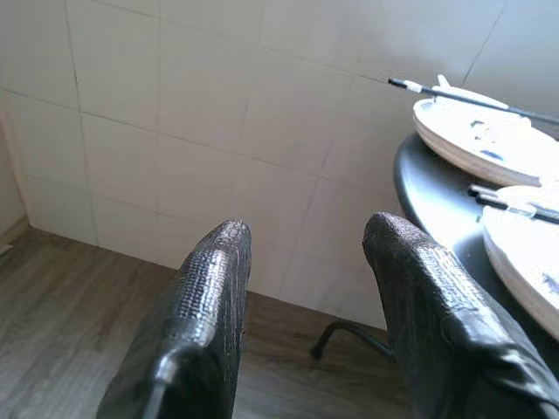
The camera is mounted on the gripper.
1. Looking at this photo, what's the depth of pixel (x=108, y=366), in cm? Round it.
~78cm.
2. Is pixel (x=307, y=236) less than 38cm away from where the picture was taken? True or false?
False.
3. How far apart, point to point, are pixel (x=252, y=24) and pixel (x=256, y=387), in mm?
~770mm.
